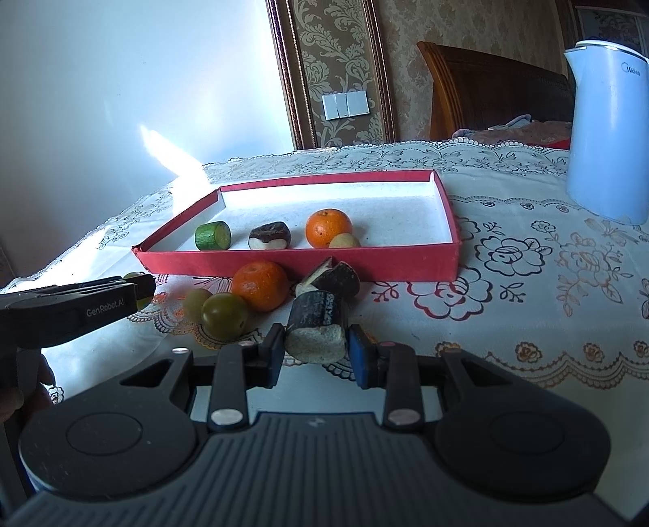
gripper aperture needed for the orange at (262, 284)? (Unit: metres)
0.041 m

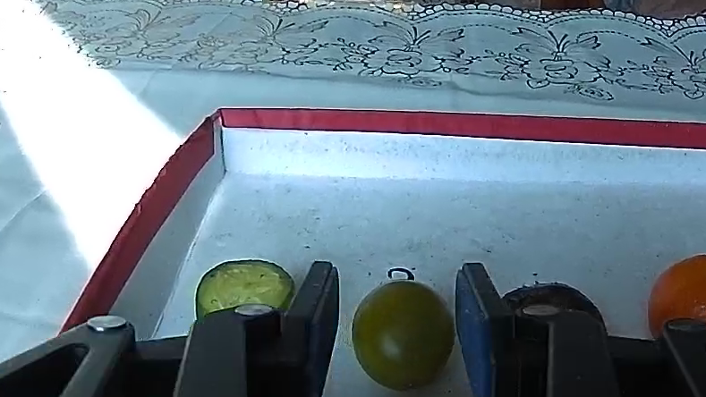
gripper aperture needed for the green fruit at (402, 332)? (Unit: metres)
0.033 m

